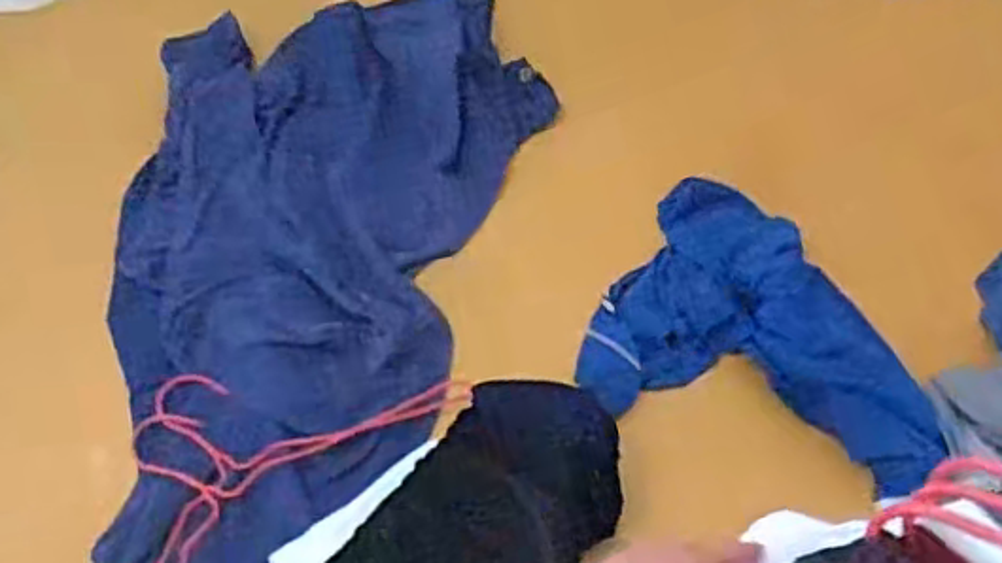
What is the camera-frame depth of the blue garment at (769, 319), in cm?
95.9
